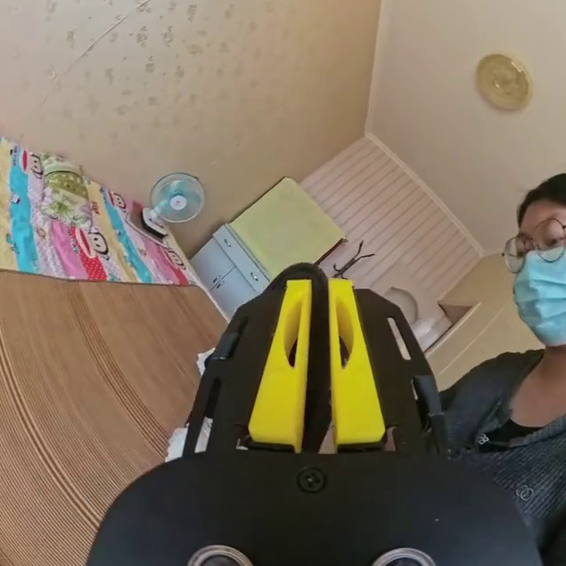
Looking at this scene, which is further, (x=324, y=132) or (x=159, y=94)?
(x=324, y=132)

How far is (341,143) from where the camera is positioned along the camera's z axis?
2.926 m

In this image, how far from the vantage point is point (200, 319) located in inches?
57.67

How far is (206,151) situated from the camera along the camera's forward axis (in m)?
1.780

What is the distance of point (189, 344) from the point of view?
119.9 centimetres

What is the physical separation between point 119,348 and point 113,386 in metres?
0.168

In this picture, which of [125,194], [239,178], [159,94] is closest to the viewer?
[159,94]

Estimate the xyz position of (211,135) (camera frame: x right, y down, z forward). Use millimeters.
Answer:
(-566, -1087, 1676)

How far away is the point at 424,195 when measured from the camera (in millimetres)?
2902

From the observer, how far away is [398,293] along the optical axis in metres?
2.992

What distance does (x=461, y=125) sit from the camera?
1699 millimetres

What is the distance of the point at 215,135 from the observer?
169.6 cm

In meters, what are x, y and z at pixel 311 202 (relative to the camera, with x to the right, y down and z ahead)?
(0.310, -0.920, 2.797)

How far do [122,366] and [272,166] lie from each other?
2317 millimetres

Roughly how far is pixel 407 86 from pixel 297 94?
116.3cm

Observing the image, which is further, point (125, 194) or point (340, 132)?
point (340, 132)

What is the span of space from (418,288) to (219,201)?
2601 millimetres

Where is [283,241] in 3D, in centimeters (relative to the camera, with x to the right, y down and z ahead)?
(-0.6, -47.4, 285.3)

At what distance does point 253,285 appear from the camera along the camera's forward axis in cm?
278.7

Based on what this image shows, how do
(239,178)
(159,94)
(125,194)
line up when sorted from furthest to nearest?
(239,178) → (125,194) → (159,94)

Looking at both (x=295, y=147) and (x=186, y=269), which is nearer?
(x=186, y=269)

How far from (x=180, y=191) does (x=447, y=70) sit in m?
2.353

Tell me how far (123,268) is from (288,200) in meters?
2.080
